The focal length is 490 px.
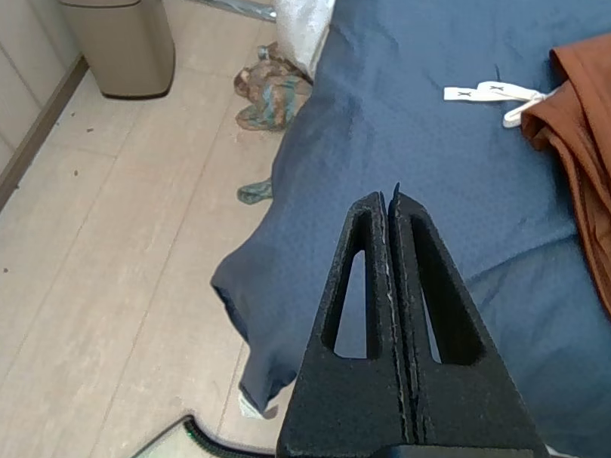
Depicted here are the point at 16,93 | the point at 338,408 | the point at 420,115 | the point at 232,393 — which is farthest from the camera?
the point at 16,93

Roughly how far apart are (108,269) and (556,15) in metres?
0.94

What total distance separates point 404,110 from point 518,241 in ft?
0.55

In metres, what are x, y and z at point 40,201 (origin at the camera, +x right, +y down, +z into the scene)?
(-0.590, -0.061, 1.137)

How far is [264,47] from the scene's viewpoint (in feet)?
4.31

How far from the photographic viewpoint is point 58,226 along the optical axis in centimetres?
111.0

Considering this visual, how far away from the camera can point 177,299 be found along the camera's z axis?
104.1 cm

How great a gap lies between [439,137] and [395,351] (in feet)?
1.35

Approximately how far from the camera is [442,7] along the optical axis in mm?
548

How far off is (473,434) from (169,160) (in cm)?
117.7

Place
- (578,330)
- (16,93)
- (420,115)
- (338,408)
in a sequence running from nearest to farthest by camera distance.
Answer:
(338,408), (578,330), (420,115), (16,93)

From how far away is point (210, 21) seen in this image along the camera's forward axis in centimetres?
136.1

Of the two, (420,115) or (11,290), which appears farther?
(11,290)

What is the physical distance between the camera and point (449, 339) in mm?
94

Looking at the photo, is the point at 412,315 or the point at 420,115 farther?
the point at 420,115

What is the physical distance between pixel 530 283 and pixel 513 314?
0.102 feet

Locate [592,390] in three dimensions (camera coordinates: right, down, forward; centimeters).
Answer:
(25.4, 14.3, 41.6)

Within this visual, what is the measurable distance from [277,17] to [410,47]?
610mm

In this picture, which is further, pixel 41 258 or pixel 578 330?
pixel 41 258

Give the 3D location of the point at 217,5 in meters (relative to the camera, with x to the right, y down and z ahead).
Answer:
(-0.243, -0.623, 1.381)

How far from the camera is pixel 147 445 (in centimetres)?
92.3

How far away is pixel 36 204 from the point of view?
1.14 meters

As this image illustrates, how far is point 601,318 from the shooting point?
0.40 m
